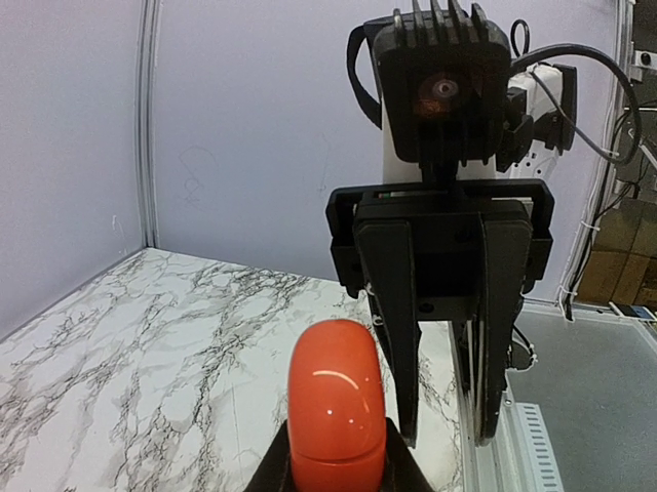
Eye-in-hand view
Is the separation between the spot at pixel column 172, row 52 and the camera under 28 cm? True or false?
False.
Is the separation between the spot at pixel column 61, row 442 and the camera under 60 cm? True or false?
True.
Is the separation between the spot at pixel column 398, row 131 and the camera under 7 cm? True or false?
False.
